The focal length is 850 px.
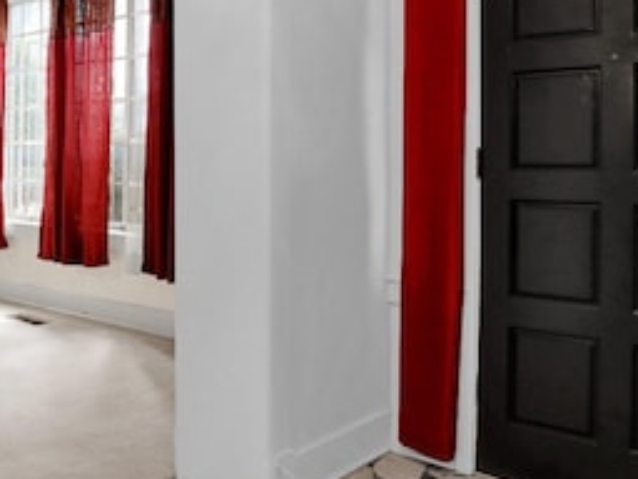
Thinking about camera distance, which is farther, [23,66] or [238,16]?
[23,66]

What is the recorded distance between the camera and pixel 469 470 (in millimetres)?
3525

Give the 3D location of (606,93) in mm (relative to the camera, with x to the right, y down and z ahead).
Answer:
(980, -517, 3124)

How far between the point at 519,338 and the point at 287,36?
1446 mm

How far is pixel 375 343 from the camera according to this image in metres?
3.58

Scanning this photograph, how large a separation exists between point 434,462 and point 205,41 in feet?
6.22

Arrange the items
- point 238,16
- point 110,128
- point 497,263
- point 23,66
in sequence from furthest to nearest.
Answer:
point 23,66
point 110,128
point 497,263
point 238,16

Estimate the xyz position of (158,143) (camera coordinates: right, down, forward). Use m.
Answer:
(-0.94, -0.56, 4.86)

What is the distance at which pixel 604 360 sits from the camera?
3.24m

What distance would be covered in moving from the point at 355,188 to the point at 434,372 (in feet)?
2.61

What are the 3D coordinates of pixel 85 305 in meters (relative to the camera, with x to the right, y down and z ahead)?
(-1.62, 0.46, 5.78)

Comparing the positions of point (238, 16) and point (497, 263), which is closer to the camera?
point (238, 16)

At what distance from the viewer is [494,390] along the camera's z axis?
136 inches

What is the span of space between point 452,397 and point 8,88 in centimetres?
441

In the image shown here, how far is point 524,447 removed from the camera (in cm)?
342

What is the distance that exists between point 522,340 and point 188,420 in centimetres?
129

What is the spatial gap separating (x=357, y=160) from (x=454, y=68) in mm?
509

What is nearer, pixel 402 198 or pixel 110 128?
pixel 402 198

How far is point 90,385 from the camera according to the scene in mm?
4275

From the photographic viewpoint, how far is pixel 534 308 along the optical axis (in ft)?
11.0

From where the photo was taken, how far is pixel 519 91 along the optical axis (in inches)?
131

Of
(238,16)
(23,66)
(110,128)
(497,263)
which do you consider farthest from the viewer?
(23,66)

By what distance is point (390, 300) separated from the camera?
364cm
